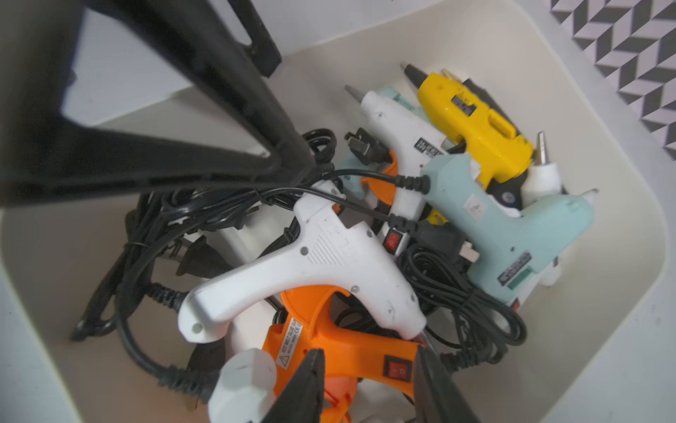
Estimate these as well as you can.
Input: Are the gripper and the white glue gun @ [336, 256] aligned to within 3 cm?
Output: yes
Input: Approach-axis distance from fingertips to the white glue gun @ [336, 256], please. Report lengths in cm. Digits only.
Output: 4.5
